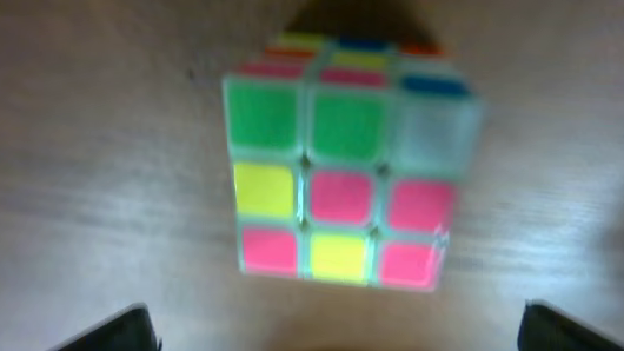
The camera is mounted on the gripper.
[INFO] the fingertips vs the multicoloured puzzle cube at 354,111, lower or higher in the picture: lower
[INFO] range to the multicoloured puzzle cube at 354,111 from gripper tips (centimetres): 5.2
